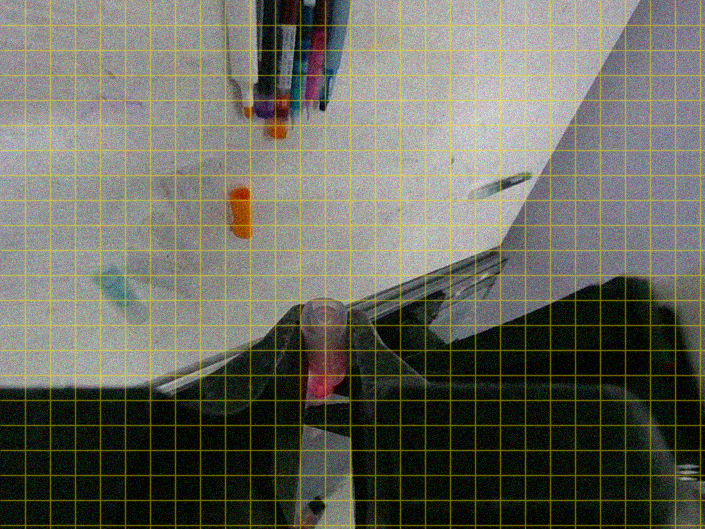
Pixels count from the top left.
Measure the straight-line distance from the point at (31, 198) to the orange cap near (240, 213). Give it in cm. 10.1
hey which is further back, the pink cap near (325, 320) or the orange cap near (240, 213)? orange cap
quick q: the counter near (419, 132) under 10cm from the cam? no
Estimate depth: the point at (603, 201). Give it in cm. 61.3
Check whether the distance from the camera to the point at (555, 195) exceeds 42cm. yes
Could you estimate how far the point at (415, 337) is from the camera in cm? 53.1
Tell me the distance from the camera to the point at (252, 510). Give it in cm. 7.0
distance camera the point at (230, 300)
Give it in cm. 30.4
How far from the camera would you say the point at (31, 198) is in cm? 17.7
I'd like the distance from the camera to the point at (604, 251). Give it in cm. 63.0
